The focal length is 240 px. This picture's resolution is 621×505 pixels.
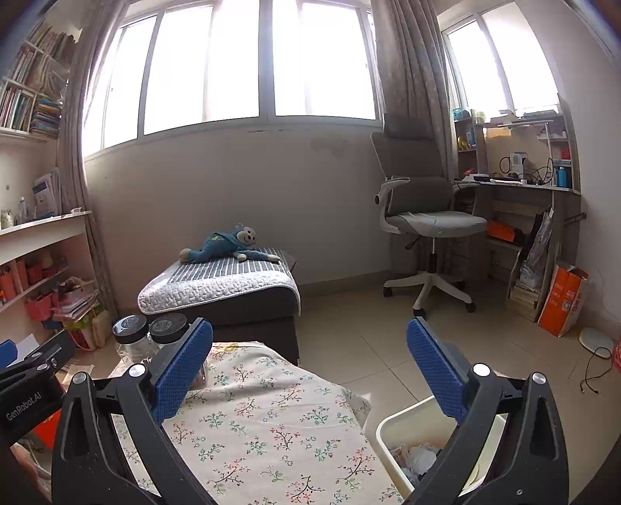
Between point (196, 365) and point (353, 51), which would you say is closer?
point (196, 365)

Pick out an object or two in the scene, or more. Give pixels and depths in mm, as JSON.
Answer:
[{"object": "white bin", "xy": [392, 439], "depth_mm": 326}, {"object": "office chair", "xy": [423, 218], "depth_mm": 1066}]

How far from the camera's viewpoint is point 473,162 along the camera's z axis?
140.4 centimetres

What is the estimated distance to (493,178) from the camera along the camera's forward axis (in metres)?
0.992

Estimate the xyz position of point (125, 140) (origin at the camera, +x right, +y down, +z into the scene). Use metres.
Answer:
(-1.130, -0.693, 1.009)

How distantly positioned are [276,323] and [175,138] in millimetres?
1134

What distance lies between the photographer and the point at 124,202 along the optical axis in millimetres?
1060

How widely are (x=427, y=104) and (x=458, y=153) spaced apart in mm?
506

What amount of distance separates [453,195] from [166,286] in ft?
5.328

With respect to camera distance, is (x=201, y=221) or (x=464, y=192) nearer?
(x=201, y=221)

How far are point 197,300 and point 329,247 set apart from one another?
0.913 metres

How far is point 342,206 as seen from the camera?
1415 mm

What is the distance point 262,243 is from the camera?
1.342 m

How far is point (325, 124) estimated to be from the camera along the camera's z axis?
128.0cm

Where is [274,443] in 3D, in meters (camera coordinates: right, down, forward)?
(-0.061, 0.322, 0.311)

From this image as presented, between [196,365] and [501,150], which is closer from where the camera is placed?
[196,365]

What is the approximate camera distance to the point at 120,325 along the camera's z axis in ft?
1.268

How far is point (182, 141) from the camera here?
1.093 m
